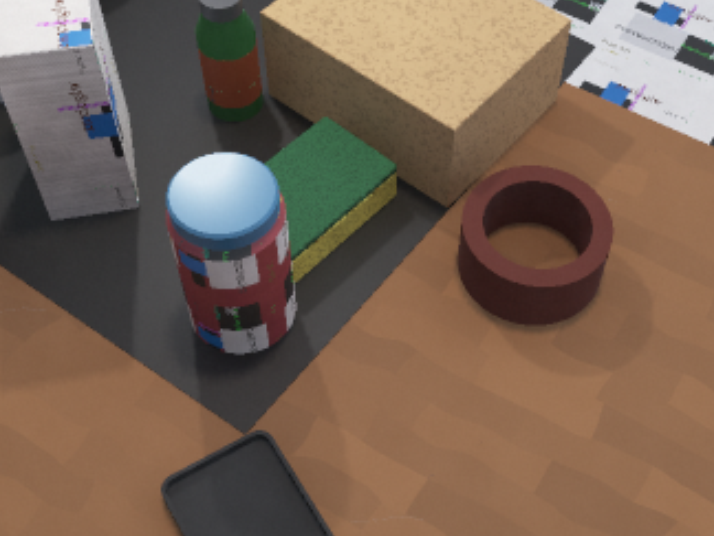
### Now find how far the surface at x=499, y=9 is from the tray seen at x=250, y=523.
a) 20.8 cm
b) 40.9 cm
c) 80.5 cm
b

### In this picture, how far from the camera is the tray seen at x=250, y=523?
a) 232.6 cm
b) 66.7 cm
c) 153.4 cm
d) 101.1 cm
b

### Distance of the sponge seen at x=329, y=190 relative to the box seen at x=415, y=56?
a) 8.1 cm
b) 16.0 cm
c) 5.8 cm
d) 11.4 cm
d

